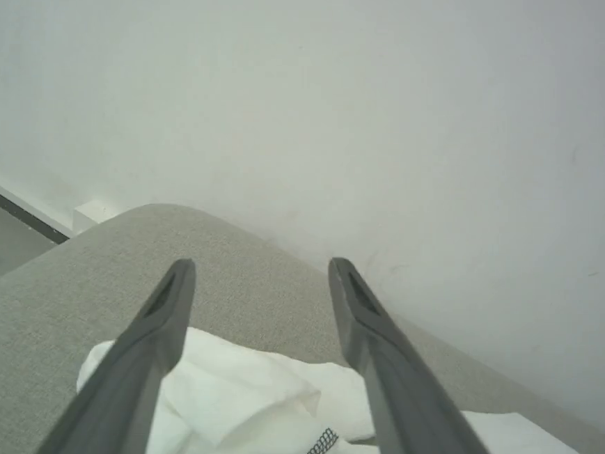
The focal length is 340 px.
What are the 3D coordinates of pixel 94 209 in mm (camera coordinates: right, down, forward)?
(-418, -35, 658)

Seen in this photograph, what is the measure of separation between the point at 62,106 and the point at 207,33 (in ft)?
1.101

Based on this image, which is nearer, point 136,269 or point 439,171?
point 136,269

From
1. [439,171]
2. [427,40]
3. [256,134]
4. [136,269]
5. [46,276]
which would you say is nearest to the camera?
[46,276]

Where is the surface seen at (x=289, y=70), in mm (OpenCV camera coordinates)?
(-17, -204, 443)

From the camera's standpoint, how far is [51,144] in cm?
63.0

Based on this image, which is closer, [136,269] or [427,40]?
[136,269]

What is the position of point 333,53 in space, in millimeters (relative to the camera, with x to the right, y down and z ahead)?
(38, -213, 420)

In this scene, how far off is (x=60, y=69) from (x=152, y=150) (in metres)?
0.221

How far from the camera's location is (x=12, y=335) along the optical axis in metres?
0.225

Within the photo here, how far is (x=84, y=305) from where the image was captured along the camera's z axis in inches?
10.37

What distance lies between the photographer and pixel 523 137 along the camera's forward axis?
39.7 cm

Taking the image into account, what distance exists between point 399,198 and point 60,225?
718mm

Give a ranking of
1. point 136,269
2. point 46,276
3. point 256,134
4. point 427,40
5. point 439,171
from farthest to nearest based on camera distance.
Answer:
point 256,134
point 439,171
point 427,40
point 136,269
point 46,276

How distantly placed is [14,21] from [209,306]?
0.647 m

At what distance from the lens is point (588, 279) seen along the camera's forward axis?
1.423 ft

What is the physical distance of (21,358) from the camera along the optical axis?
0.703 feet

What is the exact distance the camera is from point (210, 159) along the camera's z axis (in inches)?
20.95

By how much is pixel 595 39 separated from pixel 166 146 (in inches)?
21.89

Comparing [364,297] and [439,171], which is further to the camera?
[439,171]

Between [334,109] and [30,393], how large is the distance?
1.357 feet

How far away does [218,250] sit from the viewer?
389 millimetres

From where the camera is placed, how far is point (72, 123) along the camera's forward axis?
59.0cm
